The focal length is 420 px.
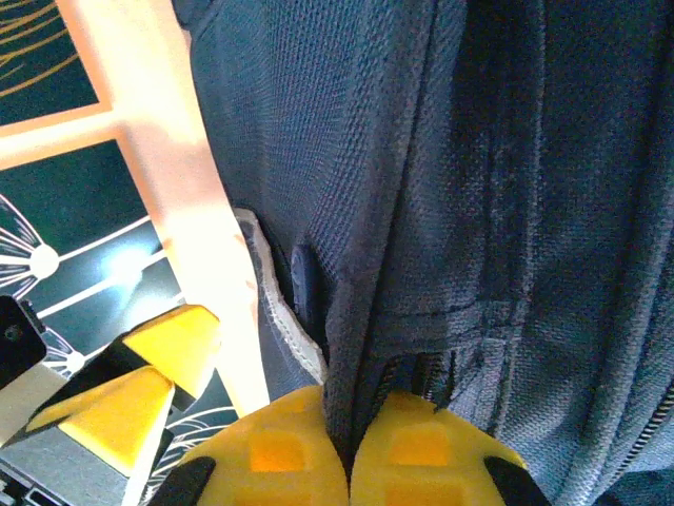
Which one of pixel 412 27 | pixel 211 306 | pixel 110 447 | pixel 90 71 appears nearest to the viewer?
pixel 412 27

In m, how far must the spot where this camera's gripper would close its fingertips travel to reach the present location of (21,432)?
0.17

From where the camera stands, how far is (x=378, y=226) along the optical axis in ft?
0.23

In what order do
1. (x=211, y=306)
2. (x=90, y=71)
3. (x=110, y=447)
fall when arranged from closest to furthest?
(x=110, y=447) < (x=90, y=71) < (x=211, y=306)

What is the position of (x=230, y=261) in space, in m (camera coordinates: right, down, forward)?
(-0.165, 0.007, 0.644)

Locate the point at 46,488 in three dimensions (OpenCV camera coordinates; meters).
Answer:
(-0.119, 0.095, 0.169)

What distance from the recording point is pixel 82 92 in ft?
1.57

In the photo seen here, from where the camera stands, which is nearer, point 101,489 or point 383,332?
point 383,332

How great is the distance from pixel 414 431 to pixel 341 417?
0.041 feet

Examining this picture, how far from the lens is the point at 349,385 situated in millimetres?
74

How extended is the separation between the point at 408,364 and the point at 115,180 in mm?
545

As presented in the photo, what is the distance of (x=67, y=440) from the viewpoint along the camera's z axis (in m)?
0.16

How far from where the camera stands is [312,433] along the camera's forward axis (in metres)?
0.07

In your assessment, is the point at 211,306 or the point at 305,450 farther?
the point at 211,306

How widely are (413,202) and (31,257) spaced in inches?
22.67

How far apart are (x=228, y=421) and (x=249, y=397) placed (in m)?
0.05

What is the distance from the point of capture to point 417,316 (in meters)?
0.07

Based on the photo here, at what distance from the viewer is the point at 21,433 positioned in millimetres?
176

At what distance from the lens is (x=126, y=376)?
181 millimetres

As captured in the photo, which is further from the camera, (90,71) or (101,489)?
(90,71)

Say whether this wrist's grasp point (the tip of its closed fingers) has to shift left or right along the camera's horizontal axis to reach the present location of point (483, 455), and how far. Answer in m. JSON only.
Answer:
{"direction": "right", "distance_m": 0.020}

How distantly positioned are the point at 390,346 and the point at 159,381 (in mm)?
144

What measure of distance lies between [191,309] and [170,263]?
0.39 metres

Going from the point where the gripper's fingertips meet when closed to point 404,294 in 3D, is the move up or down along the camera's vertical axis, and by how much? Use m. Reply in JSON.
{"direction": "up", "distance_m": 0.028}

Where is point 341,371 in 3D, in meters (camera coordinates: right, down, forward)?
(0.001, 0.020, 0.074)

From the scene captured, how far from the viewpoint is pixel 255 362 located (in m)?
0.73

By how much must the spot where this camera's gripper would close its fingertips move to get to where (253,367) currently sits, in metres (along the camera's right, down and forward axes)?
(-0.150, 0.160, 0.642)
